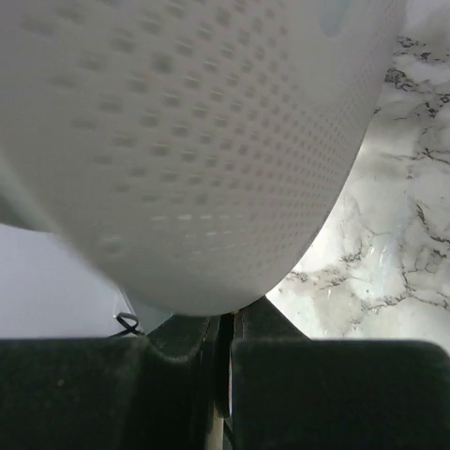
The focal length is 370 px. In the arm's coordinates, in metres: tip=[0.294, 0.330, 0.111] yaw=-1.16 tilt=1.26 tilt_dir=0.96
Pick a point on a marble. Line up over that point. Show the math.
Marble: at (427, 252)
Where the gripper would land: (388, 268)
Gap right in the picture ≈ 0.024 m
Gap up in the picture ≈ 0.008 m
Picture right, in the arm's axes = (cos(yaw), sin(yaw)) = (cos(-1.16), sin(-1.16)) = (0.399, -0.917)
Picture up, in the arm's axes = (-sin(yaw), cos(yaw)) = (0.917, 0.399)
Move = gap right × picture right + gap up × picture up = 0.024 × (0.399, -0.917) + 0.008 × (0.917, 0.399) = (0.017, -0.019) m
New position = tip + move = (0.294, 0.330) + (0.017, -0.019) = (0.311, 0.311) m
Length of the move = √(0.017² + (-0.019)²) = 0.025 m
Lined up before the move (within 0.02 m)? 0.025 ≥ 0.02, so no
